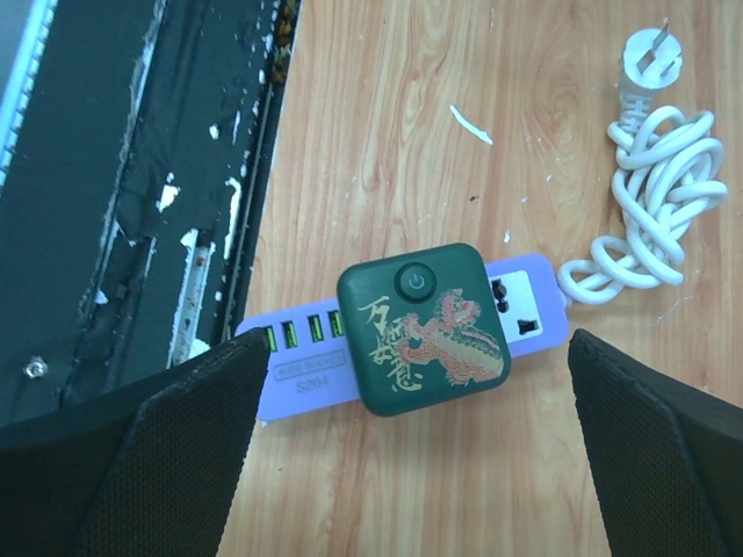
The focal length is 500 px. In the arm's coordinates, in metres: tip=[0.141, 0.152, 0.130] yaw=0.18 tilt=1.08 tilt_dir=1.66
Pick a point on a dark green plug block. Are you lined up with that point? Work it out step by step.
Dark green plug block: at (428, 348)
Spot straight below the gripper: (405, 347)
Gap right in the picture ~ 0.008 m
Gap up in the picture ~ 0.000 m
Picture right, in the arm's axes = (cos(yaw), sin(yaw)) = (cos(0.18), sin(0.18)) = (0.984, 0.179)
Picture up, in the arm's axes = (-sin(yaw), cos(yaw)) = (-0.179, 0.984)
Move = gap right * picture right + gap up * picture up = 0.008 * (0.984, 0.179) + 0.000 * (-0.179, 0.984) = (0.008, 0.001) m
Target = tip + move = (0.141, 0.152) + (0.008, 0.001) = (0.149, 0.153) m
Distance to move = sqrt(0.008**2 + 0.001**2) = 0.008 m
Lined up (within 0.02 m)? 0.008 < 0.02, so yes
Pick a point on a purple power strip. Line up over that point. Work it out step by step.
Purple power strip: at (309, 383)
Spot straight below the gripper: (405, 347)
Gap right in the picture ~ -0.037 m
Gap up in the picture ~ -0.014 m
Picture right, in the arm's axes = (cos(yaw), sin(yaw)) = (cos(0.18), sin(0.18)) = (0.984, 0.179)
Picture up, in the arm's axes = (-sin(yaw), cos(yaw)) = (-0.179, 0.984)
Move = gap right * picture right + gap up * picture up = -0.037 * (0.984, 0.179) + (-0.014) * (-0.179, 0.984) = (-0.034, -0.020) m
Target = tip + move = (0.141, 0.152) + (-0.034, -0.020) = (0.107, 0.132) m
Distance to move = sqrt((-0.034)**2 + (-0.020)**2) = 0.039 m
Lined up before the move (within 0.02 m)? 0.039 >= 0.02, so no
